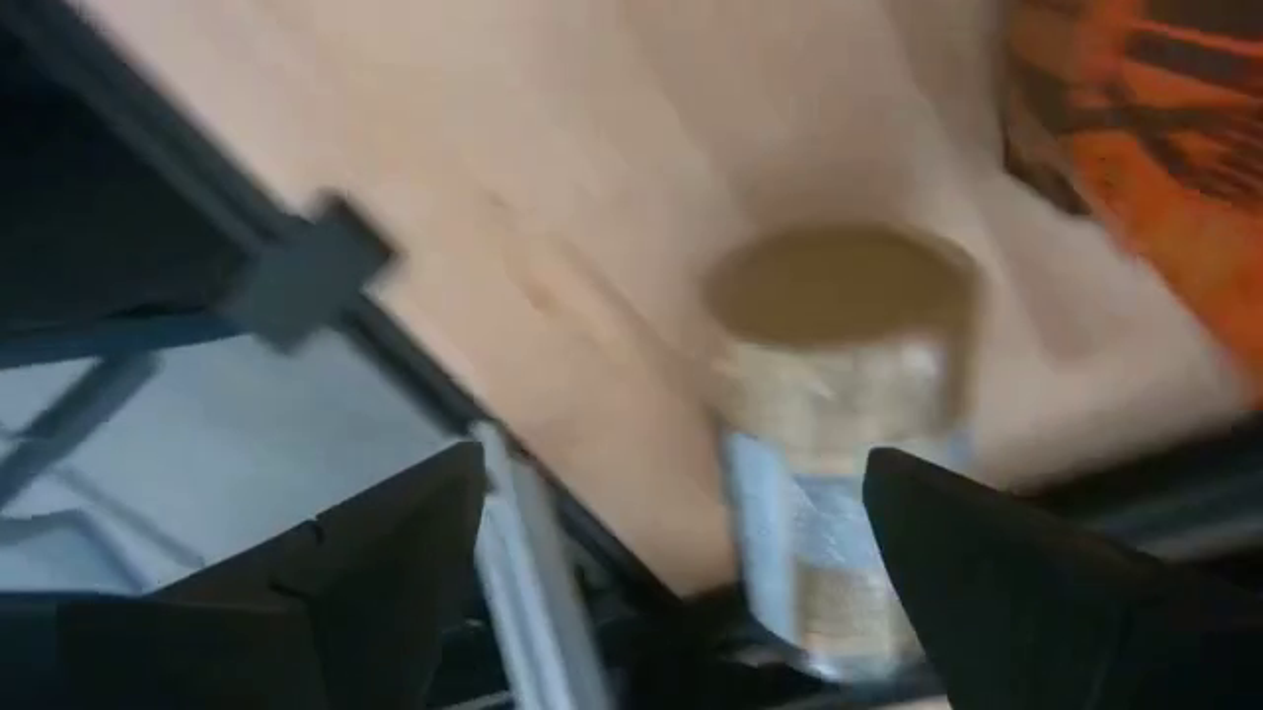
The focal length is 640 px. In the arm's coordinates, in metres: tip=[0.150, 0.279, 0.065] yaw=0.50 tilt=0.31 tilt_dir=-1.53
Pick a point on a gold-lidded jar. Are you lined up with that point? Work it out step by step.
Gold-lidded jar: pixel (847, 444)
Where the gripper would land: (707, 261)
Error right in the image ≈ 0.032 m
Error up in the image ≈ -0.013 m
Image right, in the arm's axes = (cos(yaw), sin(yaw)) = (cos(0.50), sin(0.50)) = (0.878, 0.479)
Image up, in the arm's axes = (-sin(yaw), cos(yaw)) = (-0.479, 0.878)
Move = error right × image right + error up × image up = 0.032 × (0.878, 0.479) + (-0.013) × (-0.479, 0.878) = (0.034, 0.004) m
Target = tip + move = (0.150, 0.279) + (0.034, 0.004) = (0.184, 0.283) m
Distance to move = √(0.034² + 0.004²) = 0.034 m
Lined up (within 0.02 m)? 0.034 ≥ 0.02, so no
